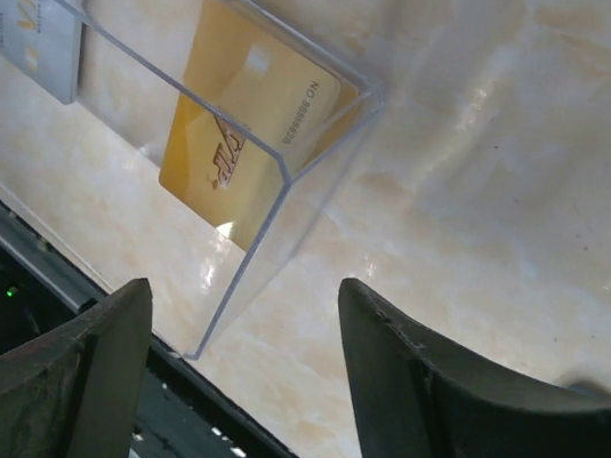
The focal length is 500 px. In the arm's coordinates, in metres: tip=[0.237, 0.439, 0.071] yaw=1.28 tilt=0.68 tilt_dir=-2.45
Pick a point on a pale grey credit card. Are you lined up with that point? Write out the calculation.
Pale grey credit card: at (38, 31)
Where the gripper would land if it went straight down: (326, 214)
Error right in the image ≈ -0.156 m
Error up in the image ≈ 0.053 m
Image right, in the arm's axes = (cos(yaw), sin(yaw)) = (cos(1.28), sin(1.28)) = (0.287, 0.958)
Image up, in the arm's axes = (-sin(yaw), cos(yaw)) = (-0.958, 0.287)
Move = error right · image right + error up · image up = -0.156 · (0.287, 0.958) + 0.053 · (-0.958, 0.287) = (-0.096, -0.134) m
Target = tip + move = (0.237, 0.439) + (-0.096, -0.134) = (0.141, 0.305) m
Length of the move = √((-0.096)² + (-0.134)²) = 0.165 m
Lined up (within 0.02 m)? 0.165 ≥ 0.02, so no
